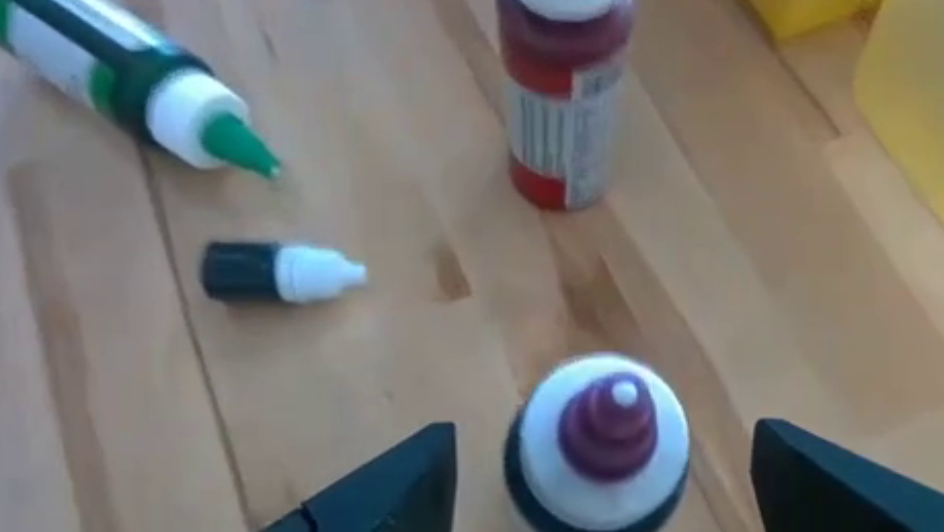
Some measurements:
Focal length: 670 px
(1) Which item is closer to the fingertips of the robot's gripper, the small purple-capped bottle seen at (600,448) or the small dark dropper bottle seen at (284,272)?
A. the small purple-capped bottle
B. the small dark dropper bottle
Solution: A. the small purple-capped bottle
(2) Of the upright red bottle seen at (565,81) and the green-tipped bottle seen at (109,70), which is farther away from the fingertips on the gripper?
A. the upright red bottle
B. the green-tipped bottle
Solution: B. the green-tipped bottle
